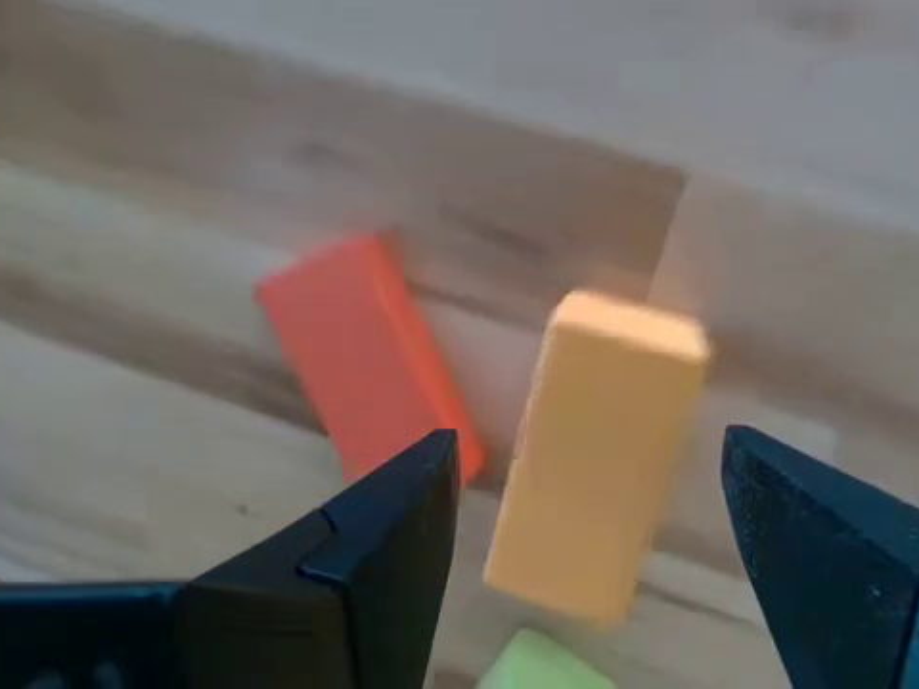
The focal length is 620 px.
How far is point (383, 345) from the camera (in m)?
0.137
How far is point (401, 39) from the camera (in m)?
0.135
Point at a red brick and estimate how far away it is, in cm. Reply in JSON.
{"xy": [360, 374], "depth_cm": 13.9}
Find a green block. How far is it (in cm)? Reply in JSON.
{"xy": [537, 665], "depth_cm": 15.7}
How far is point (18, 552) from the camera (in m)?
0.194
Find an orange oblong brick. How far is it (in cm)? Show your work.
Location: (596, 456)
Opposite edges: (517, 436), (675, 481)
Apparent size = sqrt((675 - 517)^2 + (481 - 436)^2) = 164 px
Actual size: about 3.2 cm
Distance = focal length * actual size / apparent size = 620 * 3.2 / 164 = 12.1 cm
